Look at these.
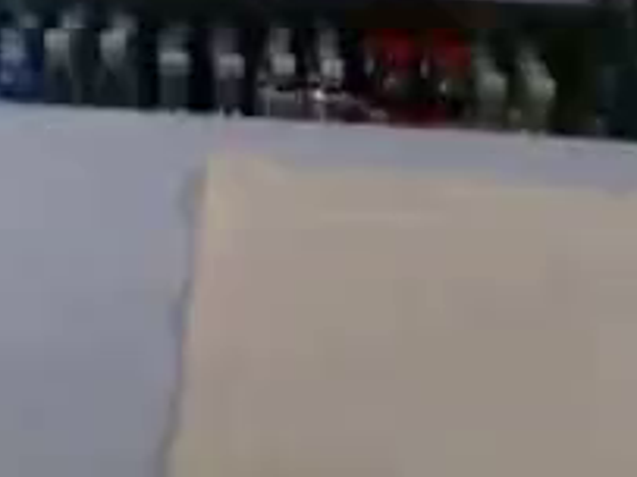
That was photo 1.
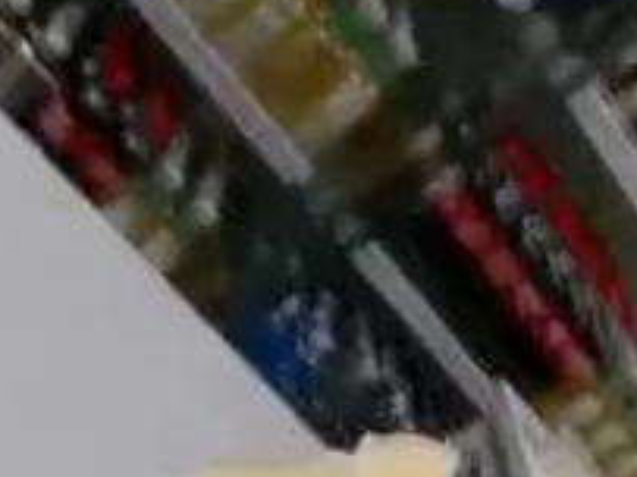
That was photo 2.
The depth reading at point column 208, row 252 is 56.9 inches.
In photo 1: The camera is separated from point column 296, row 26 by 61.8 inches.
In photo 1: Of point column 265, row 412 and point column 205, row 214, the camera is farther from point column 205, row 214.
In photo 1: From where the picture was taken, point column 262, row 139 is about 25.2 inches away.
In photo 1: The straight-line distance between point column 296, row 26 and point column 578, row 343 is 46.0 inches.
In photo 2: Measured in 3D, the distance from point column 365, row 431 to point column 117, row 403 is 44.0 inches.
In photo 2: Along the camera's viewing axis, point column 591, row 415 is 63.5 inches out.
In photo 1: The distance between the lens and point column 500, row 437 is 15.6 inches.
